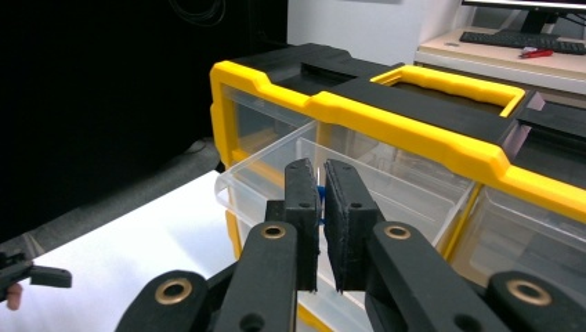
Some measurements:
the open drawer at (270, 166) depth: 21 cm
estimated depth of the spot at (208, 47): 152 cm
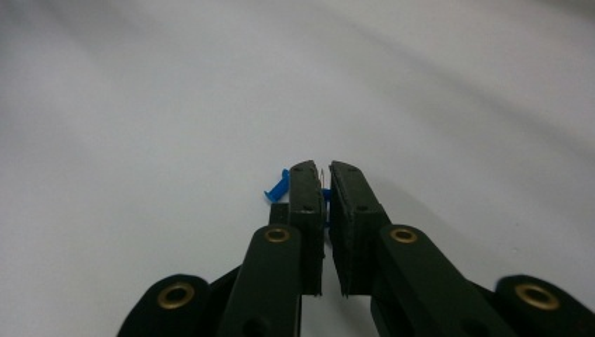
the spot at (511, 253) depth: 10 cm
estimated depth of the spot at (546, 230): 11 cm
